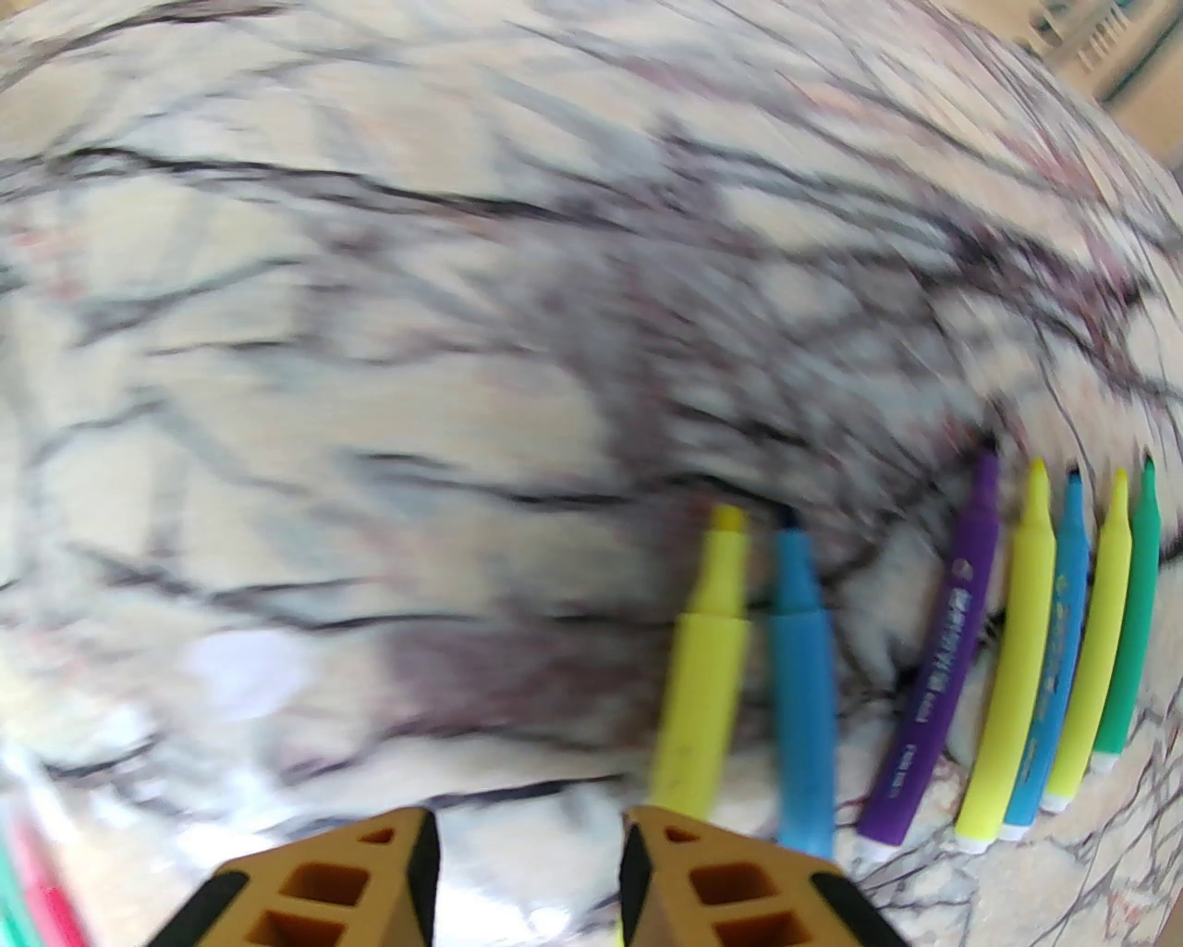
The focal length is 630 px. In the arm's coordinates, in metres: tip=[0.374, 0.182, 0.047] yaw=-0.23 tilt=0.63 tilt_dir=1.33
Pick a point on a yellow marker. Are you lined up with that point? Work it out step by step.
Yellow marker: pixel (1032, 550)
Going straight down, the gripper lands at: (540, 720)
Gap right in the image ≈ 0.144 m
Gap up in the image ≈ 0.033 m
Image right, in the arm's axes = (cos(yaw), sin(yaw)) = (cos(-0.23), sin(-0.23)) = (0.974, -0.228)
Image up, in the arm's axes = (-sin(yaw), cos(yaw)) = (0.228, 0.974)
Move = gap right · image right + gap up · image up = 0.144 · (0.974, -0.228) + 0.033 · (0.228, 0.974) = (0.148, -0.001) m
New position = tip + move = (0.374, 0.182) + (0.148, -0.001) = (0.522, 0.181) m
Length of the move = √(0.148² + (-0.001)²) = 0.148 m
Lined up (within 0.02 m)? 0.148 ≥ 0.02, so no
